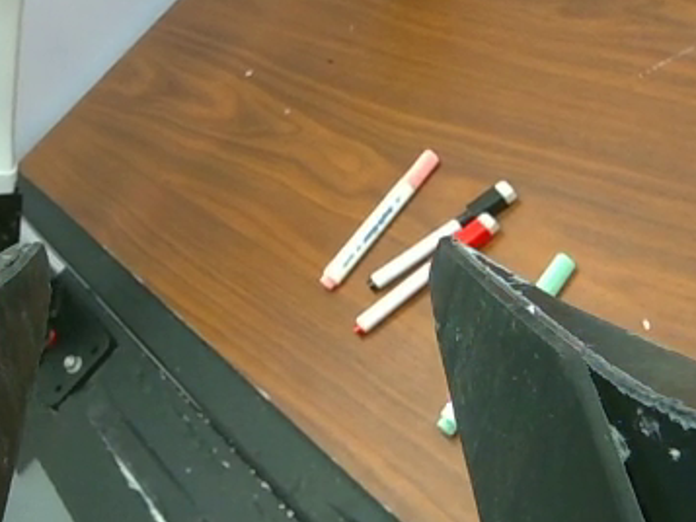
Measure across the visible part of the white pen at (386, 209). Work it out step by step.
Actual size ≈ 12.3 cm
Edge pixels: (325, 285), (434, 152)
Size in the image = √((434 - 325)² + (285 - 152)²) = 172 px
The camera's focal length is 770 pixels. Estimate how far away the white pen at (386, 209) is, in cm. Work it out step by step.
Depth = focal length · actual size / size in the image = 770 · 12.3 / 172 = 55.1 cm
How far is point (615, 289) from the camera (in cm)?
42.3
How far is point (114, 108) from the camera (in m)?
0.849
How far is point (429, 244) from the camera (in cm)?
49.9
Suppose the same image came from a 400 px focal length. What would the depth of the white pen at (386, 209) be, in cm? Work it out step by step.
Depth = focal length · actual size / size in the image = 400 · 12.3 / 172 = 28.6 cm
